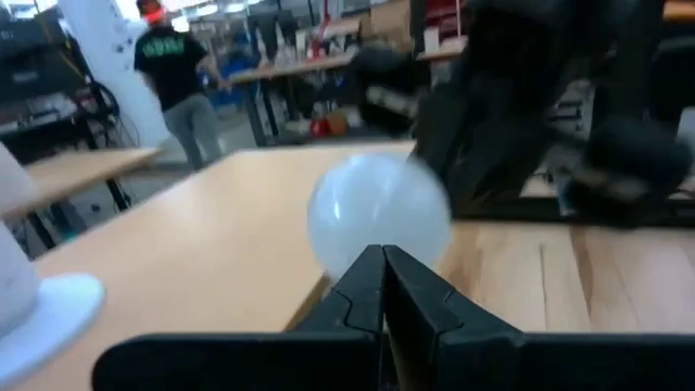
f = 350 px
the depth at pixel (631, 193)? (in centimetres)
17.8 cm
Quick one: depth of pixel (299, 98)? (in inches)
124.1 in
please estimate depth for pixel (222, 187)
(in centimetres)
105.7 cm
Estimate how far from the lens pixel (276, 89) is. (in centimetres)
328.7 cm
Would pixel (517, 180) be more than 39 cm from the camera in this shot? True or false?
False
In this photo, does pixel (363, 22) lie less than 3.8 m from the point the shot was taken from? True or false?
True
